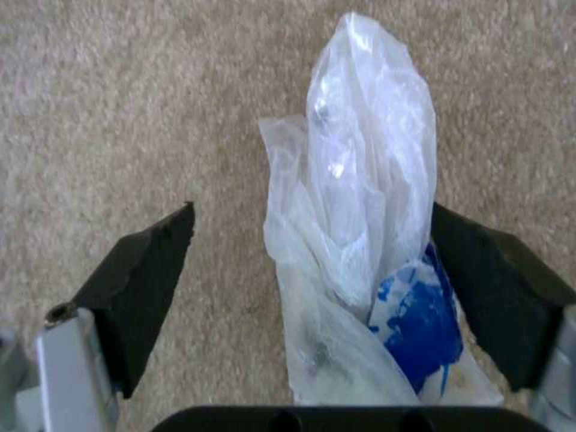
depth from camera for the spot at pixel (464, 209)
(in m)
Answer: 0.157 m
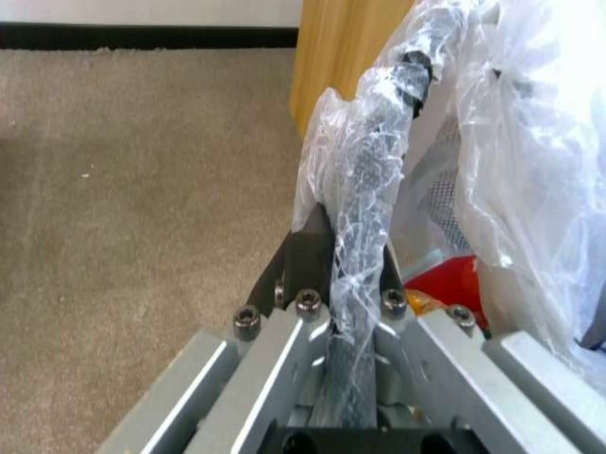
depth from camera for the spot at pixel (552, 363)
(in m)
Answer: 0.073 m
